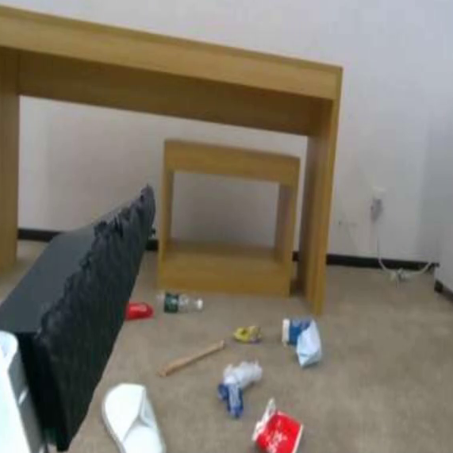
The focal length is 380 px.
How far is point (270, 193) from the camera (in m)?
2.150
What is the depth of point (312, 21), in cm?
209.6
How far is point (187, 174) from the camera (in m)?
2.063
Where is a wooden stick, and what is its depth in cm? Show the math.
Location: (179, 362)
Opposite edges: (159, 373), (225, 342)
Apparent size = √((225 − 159)² + (373 − 342)²) = 73 px
Actual size ≈ 23.1 cm
Depth = focal length × actual size / apparent size = 380 × 23.1 / 73 = 120.2 cm
